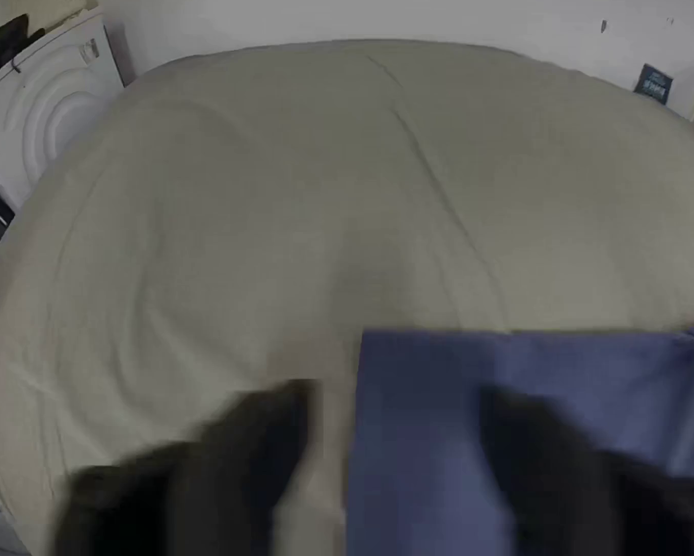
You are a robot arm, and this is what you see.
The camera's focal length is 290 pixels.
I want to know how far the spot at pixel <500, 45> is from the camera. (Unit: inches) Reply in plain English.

From the viewpoint of this photo, the spot at pixel <500, 45> is 21.9 in away.

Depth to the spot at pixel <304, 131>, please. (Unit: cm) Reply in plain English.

The spot at pixel <304, 131> is at a depth of 27.9 cm.

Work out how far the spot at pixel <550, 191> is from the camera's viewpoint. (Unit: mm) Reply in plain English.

From the lens, the spot at pixel <550, 191> is about 208 mm away.

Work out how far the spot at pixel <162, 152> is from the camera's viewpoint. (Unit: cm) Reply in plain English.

The spot at pixel <162, 152> has a depth from the camera of 29.7 cm.

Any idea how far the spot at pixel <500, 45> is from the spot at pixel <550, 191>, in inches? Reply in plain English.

The segment joining the spot at pixel <500, 45> and the spot at pixel <550, 191> has a length of 28.3 in.

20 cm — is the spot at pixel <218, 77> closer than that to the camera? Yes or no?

No

